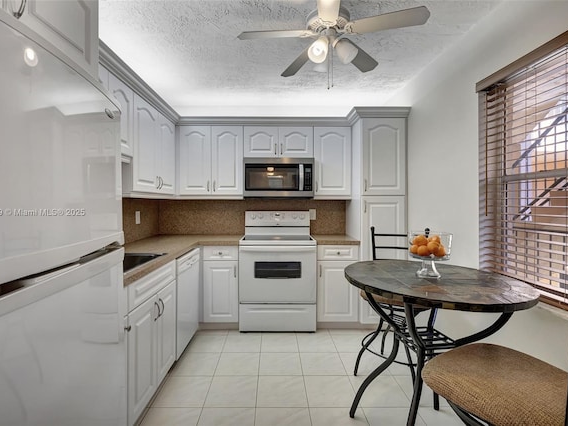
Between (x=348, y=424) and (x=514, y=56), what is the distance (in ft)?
7.45

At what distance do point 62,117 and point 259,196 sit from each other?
8.15 feet

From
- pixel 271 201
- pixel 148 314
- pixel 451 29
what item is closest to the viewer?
pixel 148 314

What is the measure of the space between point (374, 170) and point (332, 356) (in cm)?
177

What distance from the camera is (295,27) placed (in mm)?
2055

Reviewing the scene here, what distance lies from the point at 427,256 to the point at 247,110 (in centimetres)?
272

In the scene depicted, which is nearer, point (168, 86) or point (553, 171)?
point (553, 171)

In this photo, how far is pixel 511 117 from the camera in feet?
5.82

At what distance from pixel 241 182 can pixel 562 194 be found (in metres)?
2.54

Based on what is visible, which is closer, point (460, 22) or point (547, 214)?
point (547, 214)

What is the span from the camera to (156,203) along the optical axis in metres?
3.51

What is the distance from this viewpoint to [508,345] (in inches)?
68.9

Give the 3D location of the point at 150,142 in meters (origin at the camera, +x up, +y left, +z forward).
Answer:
(0.59, 1.12, 2.51)

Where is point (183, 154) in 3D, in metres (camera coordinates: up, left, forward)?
(0.63, 1.08, 3.23)

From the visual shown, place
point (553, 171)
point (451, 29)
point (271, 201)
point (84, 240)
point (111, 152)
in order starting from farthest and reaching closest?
1. point (271, 201)
2. point (451, 29)
3. point (553, 171)
4. point (111, 152)
5. point (84, 240)

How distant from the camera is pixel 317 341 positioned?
2819 millimetres

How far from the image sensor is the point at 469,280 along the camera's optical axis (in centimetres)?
160

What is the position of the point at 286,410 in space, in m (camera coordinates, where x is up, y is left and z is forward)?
(-1.22, -0.01, 1.87)

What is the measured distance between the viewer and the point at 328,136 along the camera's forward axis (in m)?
3.30

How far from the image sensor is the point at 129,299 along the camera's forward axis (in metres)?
1.53

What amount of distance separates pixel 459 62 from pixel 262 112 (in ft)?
6.81

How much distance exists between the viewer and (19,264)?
1.89 ft

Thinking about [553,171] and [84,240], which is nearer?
[84,240]
